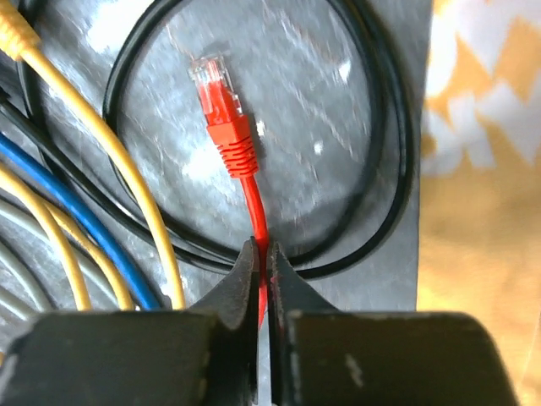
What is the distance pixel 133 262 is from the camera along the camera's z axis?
0.17 metres

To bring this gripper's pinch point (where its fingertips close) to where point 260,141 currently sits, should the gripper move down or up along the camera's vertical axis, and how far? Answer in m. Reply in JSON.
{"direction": "up", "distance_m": 0.045}

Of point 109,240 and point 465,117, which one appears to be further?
point 109,240

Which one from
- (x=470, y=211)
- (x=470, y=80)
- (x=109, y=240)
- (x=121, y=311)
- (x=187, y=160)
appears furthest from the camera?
(x=109, y=240)

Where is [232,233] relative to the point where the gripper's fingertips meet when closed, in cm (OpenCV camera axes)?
(-1.5, -0.7, 0.7)

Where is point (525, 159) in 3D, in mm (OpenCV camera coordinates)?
(73, -13, 93)

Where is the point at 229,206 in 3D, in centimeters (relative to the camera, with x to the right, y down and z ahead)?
(-1.8, 0.1, 14.9)

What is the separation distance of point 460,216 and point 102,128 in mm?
138

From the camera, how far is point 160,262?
17.2 centimetres

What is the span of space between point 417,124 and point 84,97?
5.08 inches

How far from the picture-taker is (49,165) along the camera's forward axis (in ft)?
0.47

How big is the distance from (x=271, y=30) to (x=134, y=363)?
0.358ft

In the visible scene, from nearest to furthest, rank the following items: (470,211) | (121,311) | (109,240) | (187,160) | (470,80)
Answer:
(121,311) → (470,80) → (470,211) → (187,160) → (109,240)

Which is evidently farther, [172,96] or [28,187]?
[28,187]

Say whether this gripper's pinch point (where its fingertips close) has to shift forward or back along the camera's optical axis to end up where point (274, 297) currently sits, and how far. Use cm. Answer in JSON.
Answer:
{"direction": "back", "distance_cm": 6.2}

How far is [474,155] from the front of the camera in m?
0.11

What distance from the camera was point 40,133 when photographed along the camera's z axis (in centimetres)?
13.6

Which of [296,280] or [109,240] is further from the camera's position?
[109,240]

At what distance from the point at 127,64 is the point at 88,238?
0.299ft

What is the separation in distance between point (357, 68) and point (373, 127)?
2.2cm

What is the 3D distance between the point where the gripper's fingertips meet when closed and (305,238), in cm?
1.9

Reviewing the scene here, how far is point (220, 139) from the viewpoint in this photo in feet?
0.41

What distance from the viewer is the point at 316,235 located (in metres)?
0.15

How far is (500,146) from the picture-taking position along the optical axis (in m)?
0.10

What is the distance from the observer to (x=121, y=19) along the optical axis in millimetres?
115

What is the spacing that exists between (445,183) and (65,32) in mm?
150

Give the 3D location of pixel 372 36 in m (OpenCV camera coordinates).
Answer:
(0.033, -0.054, 0.106)
